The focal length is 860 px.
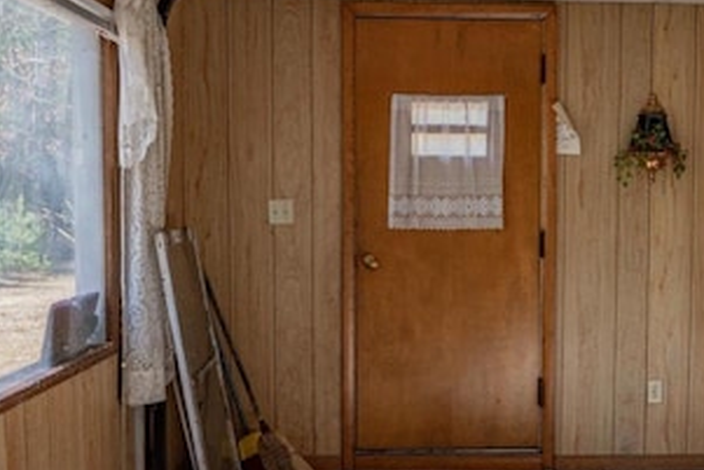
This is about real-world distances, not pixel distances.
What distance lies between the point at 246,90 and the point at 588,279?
1.86 m

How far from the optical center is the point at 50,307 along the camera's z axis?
2859mm

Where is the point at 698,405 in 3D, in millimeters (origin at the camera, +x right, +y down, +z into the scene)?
(1704, 843, 4043)

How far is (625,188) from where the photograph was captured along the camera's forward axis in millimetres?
4037

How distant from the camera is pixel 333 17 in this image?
4105 mm

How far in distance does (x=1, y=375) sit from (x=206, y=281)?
163 centimetres

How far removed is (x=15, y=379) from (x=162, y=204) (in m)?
1.05

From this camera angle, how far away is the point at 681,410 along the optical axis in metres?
4.05

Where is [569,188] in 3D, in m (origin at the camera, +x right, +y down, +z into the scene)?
(1.05, -0.23, 4.06)

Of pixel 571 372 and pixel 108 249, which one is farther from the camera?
pixel 571 372

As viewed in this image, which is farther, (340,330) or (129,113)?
(340,330)

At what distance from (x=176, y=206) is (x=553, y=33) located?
1931mm

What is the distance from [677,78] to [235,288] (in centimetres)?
235

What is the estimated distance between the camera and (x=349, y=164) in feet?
13.5

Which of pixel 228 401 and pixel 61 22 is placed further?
pixel 228 401

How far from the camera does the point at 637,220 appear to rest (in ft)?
13.2

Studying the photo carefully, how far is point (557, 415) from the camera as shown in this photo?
4.10 metres

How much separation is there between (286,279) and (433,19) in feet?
4.65

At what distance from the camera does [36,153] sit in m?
2.79

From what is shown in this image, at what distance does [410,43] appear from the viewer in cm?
410

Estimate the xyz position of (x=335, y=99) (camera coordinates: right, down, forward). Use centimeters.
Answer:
(-7, -64, 413)
